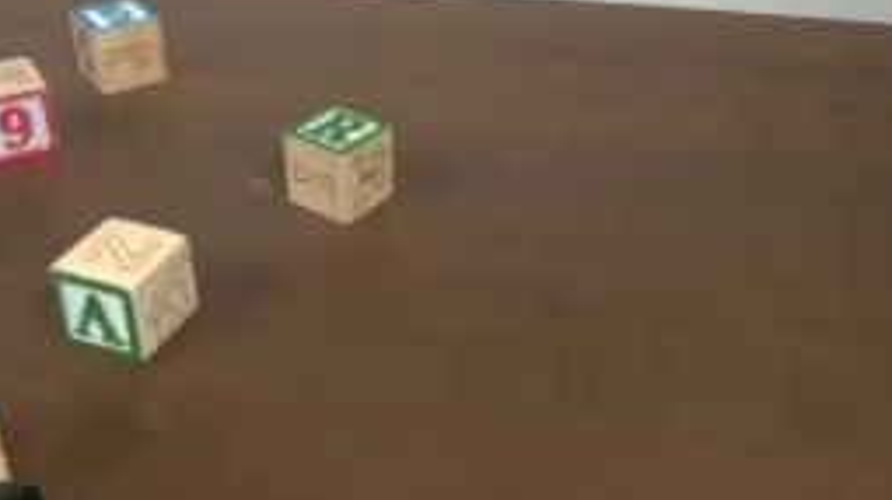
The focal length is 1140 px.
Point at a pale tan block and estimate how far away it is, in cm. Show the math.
Location: (127, 291)
Opposite edges: (50, 269), (196, 305)
Size in pixels = √((196 − 50)² + (305 − 269)²) = 150 px
Physical size ≈ 4.6 cm
Depth = focal length × physical size ÷ size in pixels = 1140 × 4.6 ÷ 150 = 35.0 cm
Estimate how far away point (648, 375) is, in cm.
36.9
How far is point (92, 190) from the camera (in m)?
0.437
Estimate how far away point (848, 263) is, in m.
0.430
